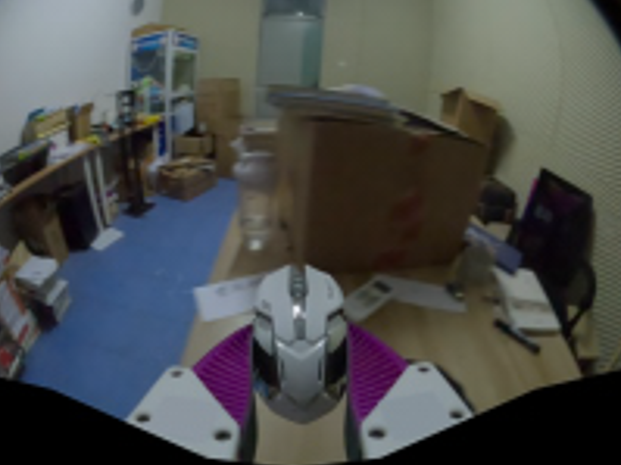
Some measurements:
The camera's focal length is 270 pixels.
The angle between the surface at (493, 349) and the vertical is 90 degrees.
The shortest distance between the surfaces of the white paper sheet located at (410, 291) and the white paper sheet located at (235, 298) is 24.5 cm.
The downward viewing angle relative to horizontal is 30 degrees.
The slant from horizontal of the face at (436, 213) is 90 degrees.
